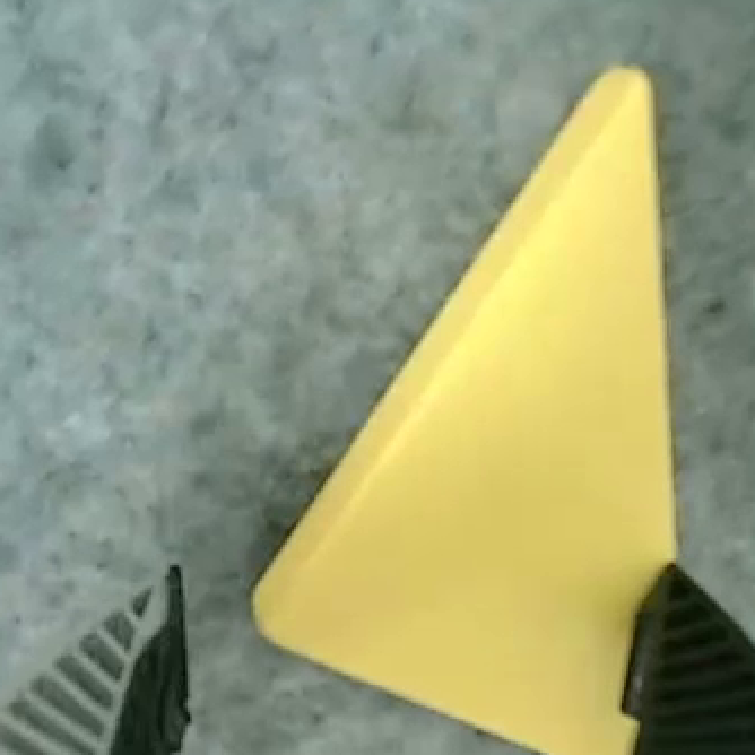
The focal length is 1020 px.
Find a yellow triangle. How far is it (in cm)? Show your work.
Location: (469, 568)
Endpoints: (431, 706), (655, 153)
Apparent size = sqrt((655 - 431)^2 + (706 - 153)^2) = 597 px
Real size: about 6.3 cm
Depth = focal length * real size / apparent size = 1020 * 6.3 / 597 = 10.8 cm
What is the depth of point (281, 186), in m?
0.10
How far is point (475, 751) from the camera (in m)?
0.13
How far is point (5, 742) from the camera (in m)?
0.10
